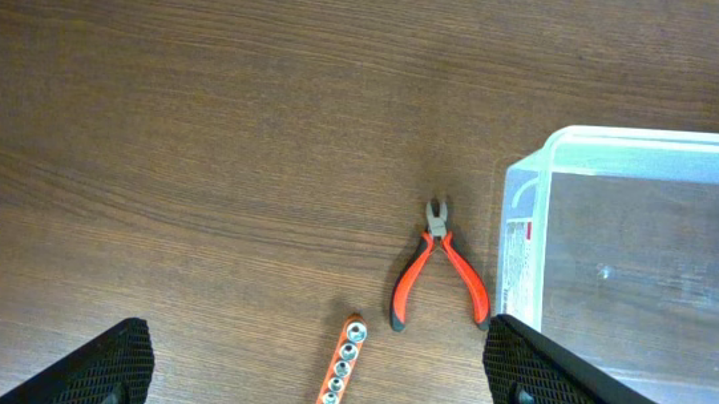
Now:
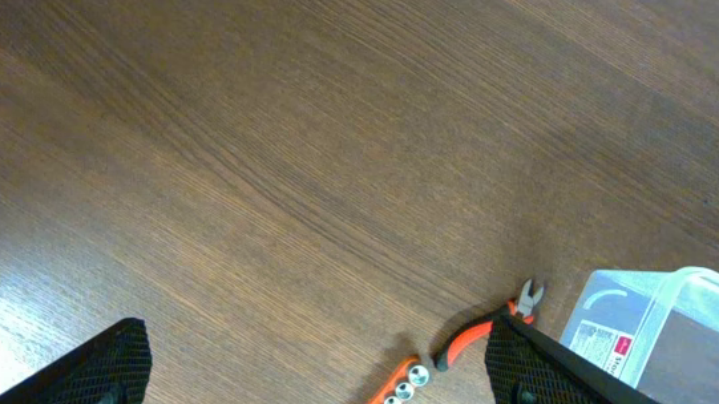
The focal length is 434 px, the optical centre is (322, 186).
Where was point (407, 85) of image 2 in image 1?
[253, 66]
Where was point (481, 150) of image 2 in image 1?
[345, 98]
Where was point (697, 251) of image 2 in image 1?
[589, 109]
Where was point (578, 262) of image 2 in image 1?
[478, 165]
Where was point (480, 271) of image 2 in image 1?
[386, 211]
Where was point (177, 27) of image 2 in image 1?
[28, 101]
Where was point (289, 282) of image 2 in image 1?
[212, 291]
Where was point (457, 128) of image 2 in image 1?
[314, 86]
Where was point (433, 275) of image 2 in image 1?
[343, 232]
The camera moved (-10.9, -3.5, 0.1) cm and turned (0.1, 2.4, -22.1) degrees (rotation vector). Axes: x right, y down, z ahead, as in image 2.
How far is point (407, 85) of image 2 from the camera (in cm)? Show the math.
Match in image 1: (253, 66)
Lens distortion: small
Without the rotation = (253, 66) rotated by (-0.1, -2.4, 22.1) degrees = (285, 45)
Disparity in x = 285 - 407 = -122 px
Pixels from centre = 285 - 322 = -37 px
Depth = (focal length × move right - pixels from centre × move ahead) / disparity = (434 × (-10.9) - (-37) × 0.1) / (-122) = (-4730.6 - (-3.7)) / (-122) = -4726.9 / (-122) = 38.7 cm
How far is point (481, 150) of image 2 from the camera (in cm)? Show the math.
Match in image 1: (345, 98)
Lens distortion: small
Without the rotation = (345, 98) rotated by (-0.1, -2.4, 22.1) degrees = (358, 111)
Disparity in x = 358 - 481 = -123 px
Pixels from centre = 358 - 322 = 36 px
Depth = (focal length × move right - pixels from centre × move ahead) / disparity = (434 × (-10.9) - 36 × 0.1) / (-123) = (-4730.6 - 3.6) / (-123) = -4734.2 / (-123) = 38.5 cm
